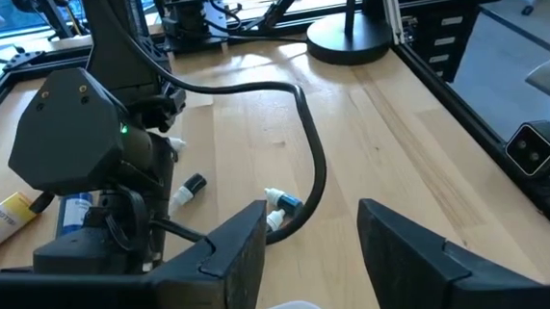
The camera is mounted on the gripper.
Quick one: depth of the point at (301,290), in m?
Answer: It's about 0.284 meters away.
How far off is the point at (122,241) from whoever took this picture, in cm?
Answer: Approximately 20.2 centimeters.
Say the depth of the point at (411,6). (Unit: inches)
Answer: It's about 25.5 inches away.
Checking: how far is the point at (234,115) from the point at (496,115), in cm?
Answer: They're about 173.6 centimeters apart.
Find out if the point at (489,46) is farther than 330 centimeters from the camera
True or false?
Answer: false
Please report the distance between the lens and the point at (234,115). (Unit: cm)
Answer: Approximately 47.6 centimeters.
